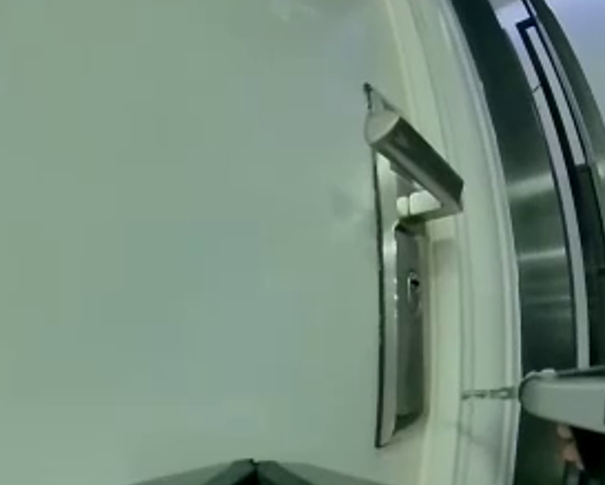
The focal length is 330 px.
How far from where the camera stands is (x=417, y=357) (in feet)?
0.943

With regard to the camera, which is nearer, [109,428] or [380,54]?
[109,428]

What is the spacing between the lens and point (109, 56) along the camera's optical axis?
0.510 feet

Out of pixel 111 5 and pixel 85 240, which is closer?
pixel 85 240

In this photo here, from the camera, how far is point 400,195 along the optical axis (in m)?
0.305

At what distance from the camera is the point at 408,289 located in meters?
0.291

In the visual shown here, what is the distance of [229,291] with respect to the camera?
0.578 feet

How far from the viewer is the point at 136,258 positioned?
0.474 ft

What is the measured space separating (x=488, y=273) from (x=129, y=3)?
1.316 feet

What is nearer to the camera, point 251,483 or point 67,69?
point 251,483

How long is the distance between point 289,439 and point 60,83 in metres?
0.235

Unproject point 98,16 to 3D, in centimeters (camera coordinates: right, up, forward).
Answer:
(-11.0, 13.4, 15.5)

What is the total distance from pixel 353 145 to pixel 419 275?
133 millimetres

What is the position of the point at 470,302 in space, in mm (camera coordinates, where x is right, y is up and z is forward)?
(175, -58, 330)

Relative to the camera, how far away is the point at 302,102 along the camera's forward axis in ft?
0.845

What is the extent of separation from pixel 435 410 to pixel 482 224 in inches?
8.27

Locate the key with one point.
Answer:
[495,393]

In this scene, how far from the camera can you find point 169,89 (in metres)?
0.178
